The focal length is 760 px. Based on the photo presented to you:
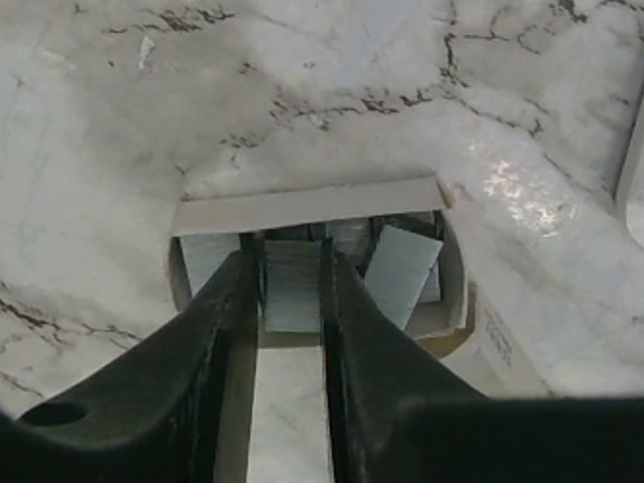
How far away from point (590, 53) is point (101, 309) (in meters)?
0.119

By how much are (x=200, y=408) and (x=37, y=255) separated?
0.339 ft

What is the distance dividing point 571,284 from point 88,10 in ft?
0.375

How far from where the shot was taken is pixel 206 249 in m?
0.154

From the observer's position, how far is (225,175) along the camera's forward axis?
0.156 m

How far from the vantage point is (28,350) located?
0.185 m

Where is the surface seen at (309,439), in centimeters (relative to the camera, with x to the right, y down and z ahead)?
(-0.3, 4.9, 19.6)

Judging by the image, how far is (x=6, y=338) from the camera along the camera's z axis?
18.3 cm

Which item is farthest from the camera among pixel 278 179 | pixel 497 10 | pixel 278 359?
pixel 278 359

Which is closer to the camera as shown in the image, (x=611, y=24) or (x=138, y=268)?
(x=611, y=24)

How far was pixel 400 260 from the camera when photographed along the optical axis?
0.158 metres

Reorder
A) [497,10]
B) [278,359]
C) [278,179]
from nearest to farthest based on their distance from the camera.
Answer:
1. [497,10]
2. [278,179]
3. [278,359]

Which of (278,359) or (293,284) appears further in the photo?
(278,359)

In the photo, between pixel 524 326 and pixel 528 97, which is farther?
pixel 524 326

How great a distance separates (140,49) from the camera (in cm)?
14.2

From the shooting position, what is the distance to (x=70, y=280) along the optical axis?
0.567ft

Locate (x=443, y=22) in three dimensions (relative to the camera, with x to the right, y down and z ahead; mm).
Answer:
(22, -40, 137)

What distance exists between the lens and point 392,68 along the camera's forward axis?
5.59 inches

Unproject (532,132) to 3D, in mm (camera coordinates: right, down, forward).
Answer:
(41, -21, 148)

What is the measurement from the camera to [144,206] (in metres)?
0.161

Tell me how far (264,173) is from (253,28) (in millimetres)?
31

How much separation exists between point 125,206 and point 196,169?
0.73 inches

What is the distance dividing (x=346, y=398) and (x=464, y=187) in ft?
0.267
